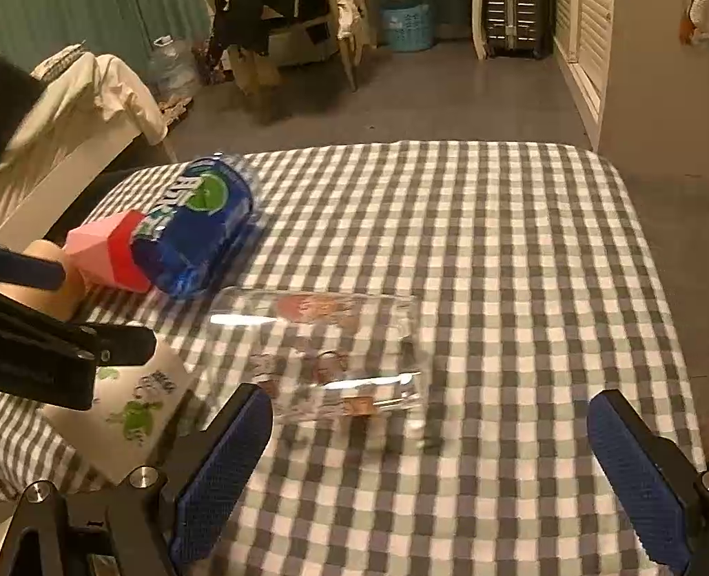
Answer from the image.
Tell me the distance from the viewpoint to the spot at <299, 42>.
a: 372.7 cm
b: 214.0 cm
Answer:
b
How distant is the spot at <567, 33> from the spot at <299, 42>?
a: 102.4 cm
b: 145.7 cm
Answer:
b
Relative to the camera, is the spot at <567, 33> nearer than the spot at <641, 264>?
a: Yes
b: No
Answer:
b
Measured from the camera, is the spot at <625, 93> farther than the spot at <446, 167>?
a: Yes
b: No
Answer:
a
